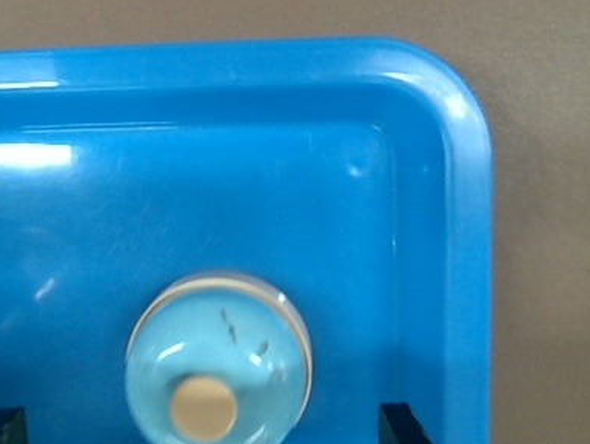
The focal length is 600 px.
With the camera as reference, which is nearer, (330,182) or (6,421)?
(6,421)

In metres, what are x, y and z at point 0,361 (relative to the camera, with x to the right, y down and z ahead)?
(-0.111, 0.053, 0.218)

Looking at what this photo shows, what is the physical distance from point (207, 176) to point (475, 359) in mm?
105

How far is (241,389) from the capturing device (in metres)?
0.18

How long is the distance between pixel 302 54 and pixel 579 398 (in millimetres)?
154

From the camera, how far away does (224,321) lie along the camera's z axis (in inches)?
7.28

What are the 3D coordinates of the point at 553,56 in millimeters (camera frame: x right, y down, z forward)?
(87, -56, 206)

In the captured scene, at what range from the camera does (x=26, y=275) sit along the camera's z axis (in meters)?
0.21

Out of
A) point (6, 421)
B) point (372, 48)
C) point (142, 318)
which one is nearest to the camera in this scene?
point (6, 421)

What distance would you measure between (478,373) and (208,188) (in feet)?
0.35

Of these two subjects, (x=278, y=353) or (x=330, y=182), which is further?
(x=330, y=182)

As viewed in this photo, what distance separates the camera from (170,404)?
0.588 feet

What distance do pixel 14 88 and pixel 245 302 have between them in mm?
97

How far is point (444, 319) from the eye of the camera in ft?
0.61

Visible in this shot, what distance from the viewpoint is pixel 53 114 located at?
193 millimetres

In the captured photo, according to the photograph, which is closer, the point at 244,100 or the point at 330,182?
the point at 244,100

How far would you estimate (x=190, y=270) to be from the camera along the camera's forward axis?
0.702 feet

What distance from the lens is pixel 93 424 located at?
221 mm

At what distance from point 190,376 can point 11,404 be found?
89 mm

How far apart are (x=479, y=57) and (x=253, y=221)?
0.313ft

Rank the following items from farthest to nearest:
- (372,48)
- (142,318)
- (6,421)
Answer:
(142,318), (372,48), (6,421)

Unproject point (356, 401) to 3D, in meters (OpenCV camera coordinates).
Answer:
(0.022, 0.064, 0.218)

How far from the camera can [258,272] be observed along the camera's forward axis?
214 millimetres
